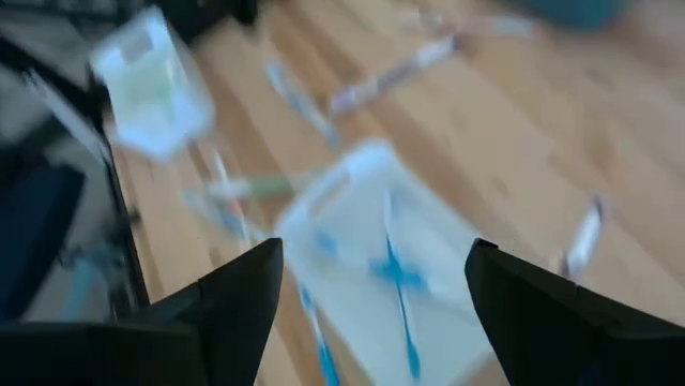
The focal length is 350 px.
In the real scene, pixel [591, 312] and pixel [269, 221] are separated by 0.390 m, point to point.
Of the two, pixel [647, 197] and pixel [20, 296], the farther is pixel [20, 296].
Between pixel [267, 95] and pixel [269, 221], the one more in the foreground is pixel [269, 221].
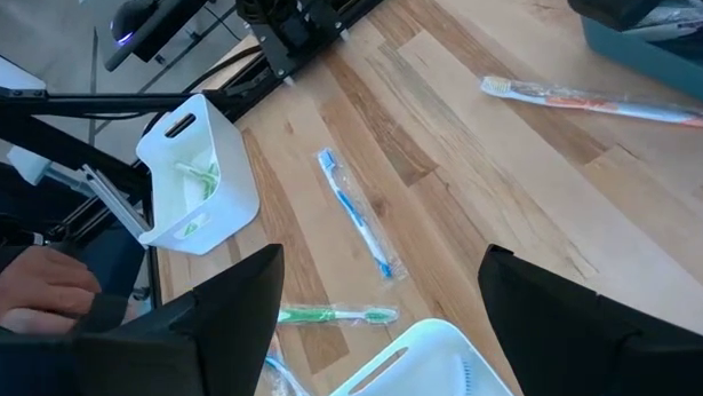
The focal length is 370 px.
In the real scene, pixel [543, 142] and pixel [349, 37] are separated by 0.325 m, point to point.
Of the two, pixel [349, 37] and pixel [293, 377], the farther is pixel [349, 37].
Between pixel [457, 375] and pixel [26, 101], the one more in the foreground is pixel [457, 375].
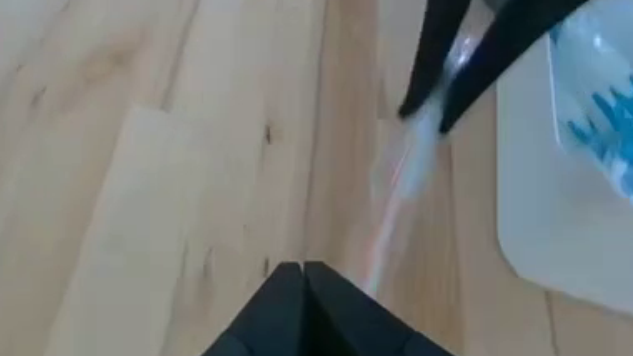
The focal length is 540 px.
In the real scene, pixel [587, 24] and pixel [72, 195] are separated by 0.306 m, point to point.
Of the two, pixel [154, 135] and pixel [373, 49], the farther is pixel [373, 49].
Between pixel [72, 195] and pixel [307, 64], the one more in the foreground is pixel [72, 195].
